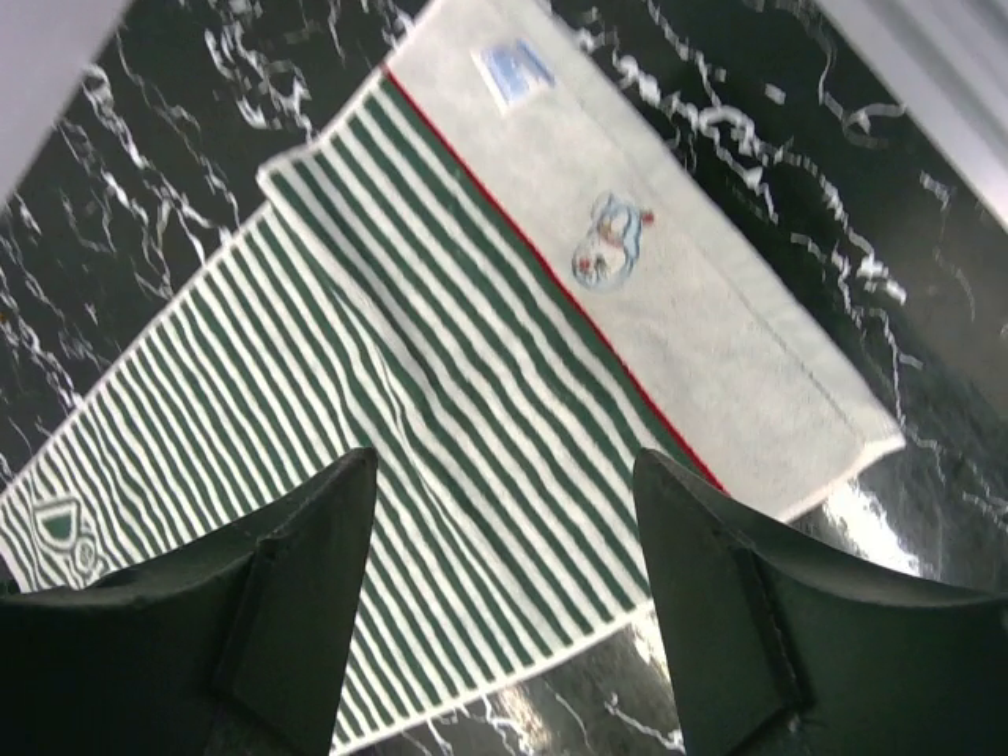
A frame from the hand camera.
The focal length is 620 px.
In the camera's frame, moving the striped towel at (481, 284) to where the striped strip at (380, 314) is takes 7 centimetres to the left, 1 centimetre down and 3 centimetres forward.
The way the striped strip must go, vertically in the frame, to land at the small label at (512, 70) is up.
